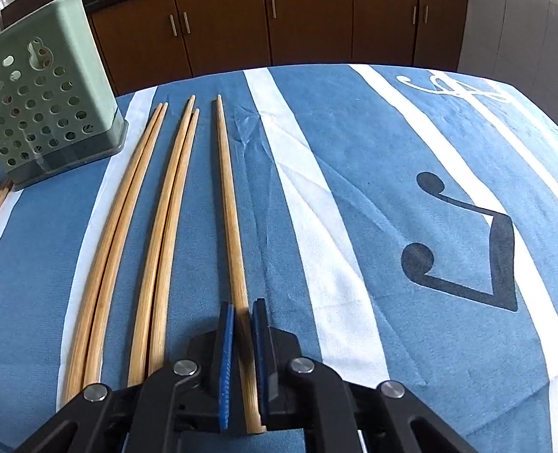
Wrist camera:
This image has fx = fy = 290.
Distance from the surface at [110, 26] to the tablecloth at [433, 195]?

Approximately 135.7 centimeters.

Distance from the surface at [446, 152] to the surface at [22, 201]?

Approximately 36.6 centimeters.

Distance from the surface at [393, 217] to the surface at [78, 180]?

Approximately 23.4 centimeters.

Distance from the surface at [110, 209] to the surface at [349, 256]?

Approximately 15.2 centimeters.

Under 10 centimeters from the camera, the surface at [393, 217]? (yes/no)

No

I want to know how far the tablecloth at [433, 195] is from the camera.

Somewhere near 17.4 centimeters.

